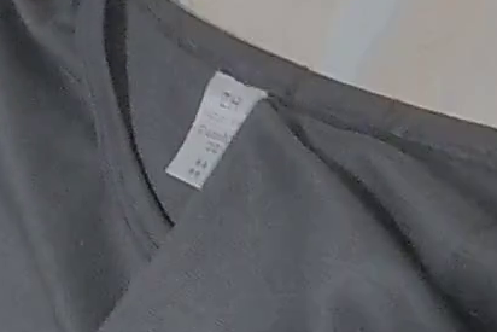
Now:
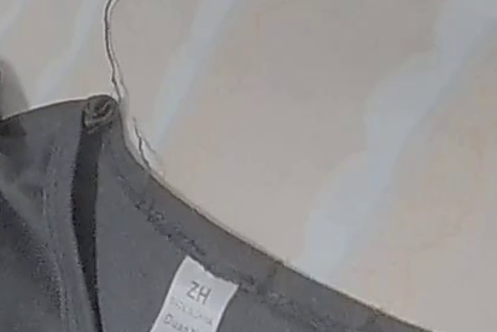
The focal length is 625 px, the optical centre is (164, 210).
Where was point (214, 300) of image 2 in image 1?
[243, 105]
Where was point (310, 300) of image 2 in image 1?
[334, 97]
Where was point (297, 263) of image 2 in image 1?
[320, 68]
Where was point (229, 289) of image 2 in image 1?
[258, 95]
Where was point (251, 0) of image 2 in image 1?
out of view
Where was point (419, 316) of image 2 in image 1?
[432, 102]
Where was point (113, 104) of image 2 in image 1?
out of view
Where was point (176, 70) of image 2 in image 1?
out of view
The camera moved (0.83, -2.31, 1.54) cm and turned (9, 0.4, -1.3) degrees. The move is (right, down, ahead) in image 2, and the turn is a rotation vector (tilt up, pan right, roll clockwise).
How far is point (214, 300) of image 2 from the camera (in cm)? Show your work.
In image 1: (243, 105)
Lens distortion: small
Without the rotation = (243, 105) rotated by (-9, -0.4, 1.3) degrees = (239, 206)
Shift in y = 206 - 300 = -94 px
Pixels from centre = 206 - 210 = -4 px
Depth = (focal length * move down - pixels from centre * move ahead) / shift = (625 * (-2.31) - (-4) * 1.54) / (-94) = (-1443.75 - (-6.16)) / (-94) = -1437.59 / (-94) = 15.3 cm
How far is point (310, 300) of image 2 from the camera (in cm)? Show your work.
In image 1: (334, 97)
Lens distortion: small
Without the rotation = (334, 97) rotated by (-9, -0.4, 1.3) degrees = (328, 200)
Shift in y = 200 - 300 = -100 px
Pixels from centre = 200 - 210 = -10 px
Depth = (focal length * move down - pixels from centre * move ahead) / shift = (625 * (-2.31) - (-10) * 1.54) / (-100) = (-1443.75 - (-15.4)) / (-100) = -1428.35 / (-100) = 14.3 cm
